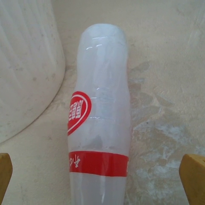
depth of the red label @ (80, 112) (cm):
12.7
viewer distance to the bin wall @ (2, 69) (cm):
12.0
point (22, 116) camera range (cm):
16.5
farther from lens, point (2, 132) or point (61, 69):
point (61, 69)
point (103, 88) camera depth (cm):
13.5
point (119, 155) vs point (164, 188) nearer:
point (119, 155)
point-to-point distance the bin wall @ (2, 69)–the red label @ (80, 112) (cm):
6.7
